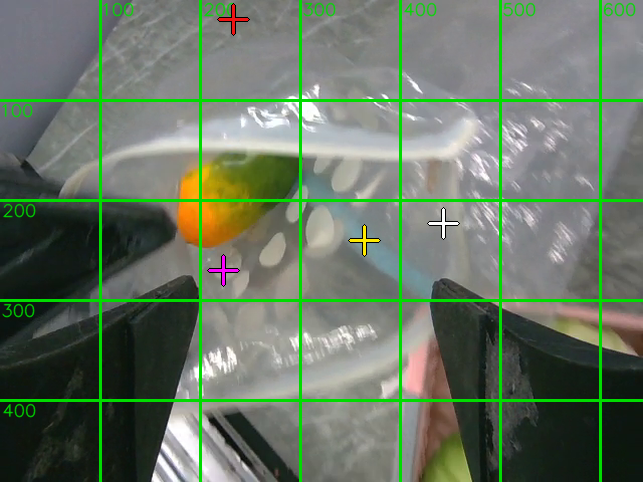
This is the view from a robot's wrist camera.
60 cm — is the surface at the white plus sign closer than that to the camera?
Yes.
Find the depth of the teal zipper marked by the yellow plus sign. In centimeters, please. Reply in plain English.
It's 34.3 cm away.
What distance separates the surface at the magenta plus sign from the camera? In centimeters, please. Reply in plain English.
37.7 cm or so.
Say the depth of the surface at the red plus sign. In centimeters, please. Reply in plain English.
Close to 41.6 cm.
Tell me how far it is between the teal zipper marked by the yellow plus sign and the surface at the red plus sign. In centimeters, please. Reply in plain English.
Close to 27.8 cm.
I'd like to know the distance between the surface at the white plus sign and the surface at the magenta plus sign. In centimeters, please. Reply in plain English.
~20.7 cm
